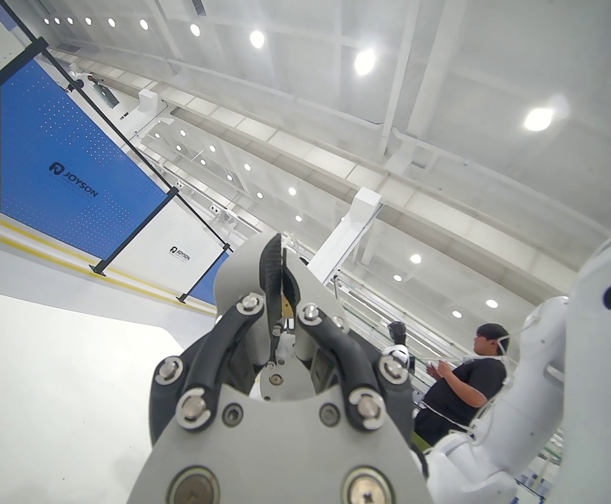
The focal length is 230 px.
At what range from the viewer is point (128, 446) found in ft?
0.964

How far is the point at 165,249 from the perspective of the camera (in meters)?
2.795

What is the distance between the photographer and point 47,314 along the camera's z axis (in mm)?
385

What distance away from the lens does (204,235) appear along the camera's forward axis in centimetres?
318.7

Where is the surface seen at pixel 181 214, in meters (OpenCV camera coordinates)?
(-1.276, -0.482, 2.691)

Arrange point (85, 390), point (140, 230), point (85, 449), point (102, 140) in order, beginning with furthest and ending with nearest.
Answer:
point (140, 230) → point (102, 140) → point (85, 390) → point (85, 449)

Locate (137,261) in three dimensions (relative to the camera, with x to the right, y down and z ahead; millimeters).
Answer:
(-1734, 77, 2560)

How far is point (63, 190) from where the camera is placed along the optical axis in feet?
5.420

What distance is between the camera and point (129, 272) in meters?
2.550

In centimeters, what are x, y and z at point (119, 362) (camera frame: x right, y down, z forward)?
(-33.5, 21.2, 43.2)

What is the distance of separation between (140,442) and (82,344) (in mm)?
212

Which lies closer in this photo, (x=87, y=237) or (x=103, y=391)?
(x=103, y=391)

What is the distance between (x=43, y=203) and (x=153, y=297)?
149.3 cm

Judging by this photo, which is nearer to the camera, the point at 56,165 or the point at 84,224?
the point at 56,165

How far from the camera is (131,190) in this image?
208.7 cm

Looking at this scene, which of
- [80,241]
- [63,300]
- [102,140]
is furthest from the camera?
[80,241]

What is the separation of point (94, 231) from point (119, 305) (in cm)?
72.5

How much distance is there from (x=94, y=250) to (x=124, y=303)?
0.593m

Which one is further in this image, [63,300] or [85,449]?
[63,300]

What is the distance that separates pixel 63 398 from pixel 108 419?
0.221 ft

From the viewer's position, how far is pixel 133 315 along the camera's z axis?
6.584ft

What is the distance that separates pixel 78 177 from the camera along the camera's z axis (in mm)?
1684

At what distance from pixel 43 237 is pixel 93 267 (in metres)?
0.527
